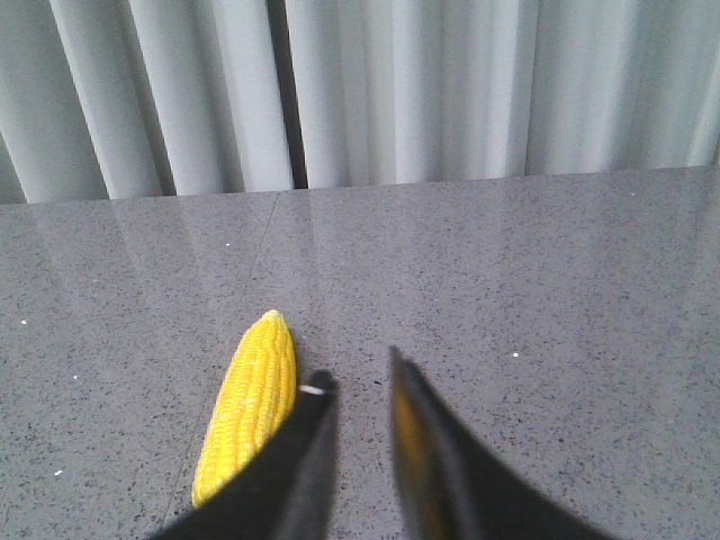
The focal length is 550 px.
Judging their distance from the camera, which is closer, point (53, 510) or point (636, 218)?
point (53, 510)

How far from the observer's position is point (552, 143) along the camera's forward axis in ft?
2.301

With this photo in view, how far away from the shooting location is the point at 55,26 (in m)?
0.658

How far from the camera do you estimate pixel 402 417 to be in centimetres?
9.4

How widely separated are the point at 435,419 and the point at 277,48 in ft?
2.085

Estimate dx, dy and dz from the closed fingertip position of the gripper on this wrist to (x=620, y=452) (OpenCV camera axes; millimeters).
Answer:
(155, 86, 219)

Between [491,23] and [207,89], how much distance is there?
0.343m

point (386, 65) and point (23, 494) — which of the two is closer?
point (23, 494)

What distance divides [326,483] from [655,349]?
39.2cm

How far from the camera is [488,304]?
47.0cm

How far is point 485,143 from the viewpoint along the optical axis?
0.691 m

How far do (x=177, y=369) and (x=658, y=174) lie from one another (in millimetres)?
586

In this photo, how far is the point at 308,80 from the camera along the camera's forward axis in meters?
0.658

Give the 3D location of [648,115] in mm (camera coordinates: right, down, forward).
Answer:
(354, -172, 679)

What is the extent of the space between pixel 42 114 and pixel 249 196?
27.6 centimetres

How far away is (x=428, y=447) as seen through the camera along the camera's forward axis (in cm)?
8.1

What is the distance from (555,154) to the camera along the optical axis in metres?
0.707

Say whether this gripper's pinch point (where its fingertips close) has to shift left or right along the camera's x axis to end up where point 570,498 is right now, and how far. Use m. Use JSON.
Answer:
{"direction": "right", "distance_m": 0.116}

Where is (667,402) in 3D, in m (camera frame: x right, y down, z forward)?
(0.204, 0.095, 0.367)

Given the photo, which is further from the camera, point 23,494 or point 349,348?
point 349,348

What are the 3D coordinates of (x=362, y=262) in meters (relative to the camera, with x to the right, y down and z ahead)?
(0.006, 0.006, 0.541)

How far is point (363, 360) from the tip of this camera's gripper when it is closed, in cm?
30.7

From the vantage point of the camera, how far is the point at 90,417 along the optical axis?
1.259 feet

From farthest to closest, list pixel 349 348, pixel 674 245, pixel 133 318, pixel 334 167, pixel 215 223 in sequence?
pixel 334 167 > pixel 215 223 > pixel 674 245 > pixel 133 318 > pixel 349 348

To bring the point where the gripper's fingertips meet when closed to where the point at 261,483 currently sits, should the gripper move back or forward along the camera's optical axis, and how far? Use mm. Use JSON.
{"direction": "back", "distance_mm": 43}

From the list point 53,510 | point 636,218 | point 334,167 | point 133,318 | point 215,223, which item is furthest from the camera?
point 334,167

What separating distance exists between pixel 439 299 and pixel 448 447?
403 millimetres
